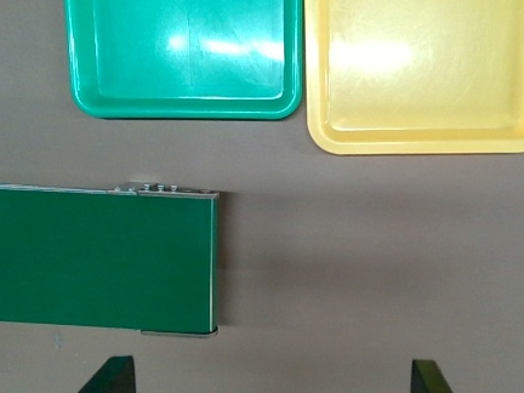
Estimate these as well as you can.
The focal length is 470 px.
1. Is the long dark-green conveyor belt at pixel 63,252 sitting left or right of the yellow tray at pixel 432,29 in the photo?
left
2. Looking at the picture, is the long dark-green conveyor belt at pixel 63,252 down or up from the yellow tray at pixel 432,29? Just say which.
down
